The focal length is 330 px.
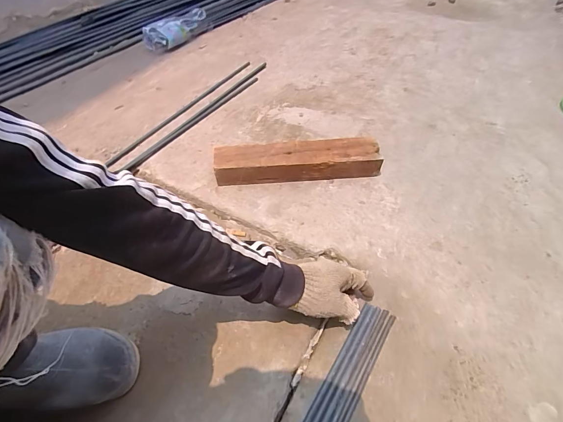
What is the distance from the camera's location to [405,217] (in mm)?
638

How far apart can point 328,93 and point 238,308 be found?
66.1 centimetres

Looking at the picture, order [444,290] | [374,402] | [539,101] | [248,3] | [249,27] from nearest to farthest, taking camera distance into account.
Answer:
1. [374,402]
2. [444,290]
3. [539,101]
4. [249,27]
5. [248,3]

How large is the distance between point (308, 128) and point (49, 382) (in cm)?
69.9

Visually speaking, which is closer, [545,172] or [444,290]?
[444,290]

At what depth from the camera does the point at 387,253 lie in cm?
58.4

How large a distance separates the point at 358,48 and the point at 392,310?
0.930 metres

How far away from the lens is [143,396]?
0.453 metres

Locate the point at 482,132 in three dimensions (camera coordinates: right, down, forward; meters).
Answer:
(0.475, -0.186, 0.804)

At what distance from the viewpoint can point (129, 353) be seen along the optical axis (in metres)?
0.455

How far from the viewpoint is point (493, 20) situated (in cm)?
133.0

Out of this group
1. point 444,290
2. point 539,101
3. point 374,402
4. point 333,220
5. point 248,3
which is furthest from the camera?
point 248,3

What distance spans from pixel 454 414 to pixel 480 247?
0.929 feet

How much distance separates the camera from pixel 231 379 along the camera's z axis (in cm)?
46.6

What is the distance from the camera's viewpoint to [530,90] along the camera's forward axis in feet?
3.058

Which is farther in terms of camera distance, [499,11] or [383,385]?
[499,11]

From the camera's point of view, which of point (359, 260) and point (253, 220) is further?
point (253, 220)

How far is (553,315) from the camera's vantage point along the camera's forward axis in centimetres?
51.6

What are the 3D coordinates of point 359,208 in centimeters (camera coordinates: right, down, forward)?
(15.2, -0.6, 65.6)

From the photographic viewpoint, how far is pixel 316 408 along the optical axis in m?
0.430

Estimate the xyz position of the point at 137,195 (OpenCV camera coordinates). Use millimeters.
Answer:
(-127, -14, 284)

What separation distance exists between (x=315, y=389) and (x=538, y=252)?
450 millimetres

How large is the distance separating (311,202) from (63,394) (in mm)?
495
